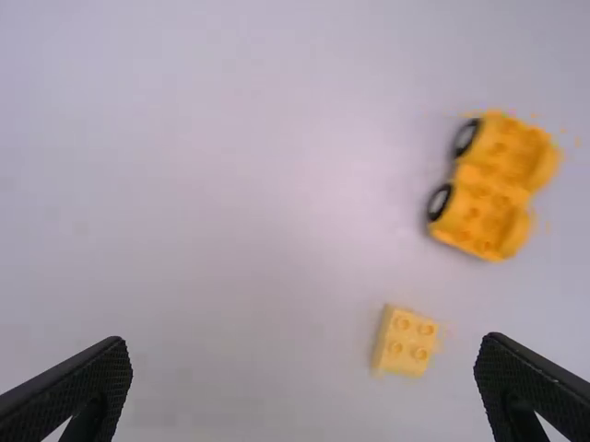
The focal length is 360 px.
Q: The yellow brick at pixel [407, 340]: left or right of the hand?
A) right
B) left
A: A
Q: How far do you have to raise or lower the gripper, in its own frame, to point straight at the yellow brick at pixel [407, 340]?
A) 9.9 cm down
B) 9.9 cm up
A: A
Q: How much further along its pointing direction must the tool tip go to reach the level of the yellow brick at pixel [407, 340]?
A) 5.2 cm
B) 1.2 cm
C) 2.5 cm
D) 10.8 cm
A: D
